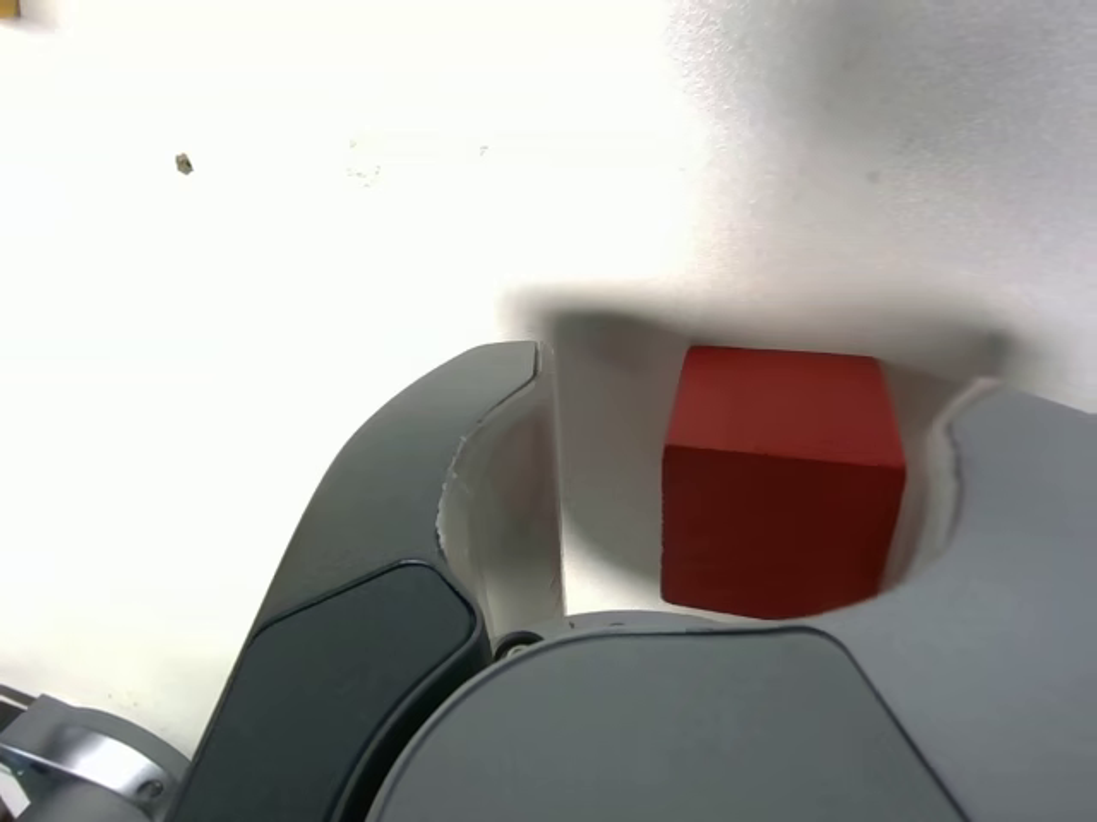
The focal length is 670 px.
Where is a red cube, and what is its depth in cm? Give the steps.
Position in the image: (780, 482)
Edge pixels: (663, 477), (902, 492)
Apparent size = sqrt((902 - 663)**2 + (492 - 477)**2) = 239 px
Physical size ~ 3.9 cm
Distance = focal length * physical size / apparent size = 670 * 3.9 / 239 = 10.9 cm
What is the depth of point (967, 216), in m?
0.123
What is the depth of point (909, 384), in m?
0.142
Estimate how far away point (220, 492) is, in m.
0.230
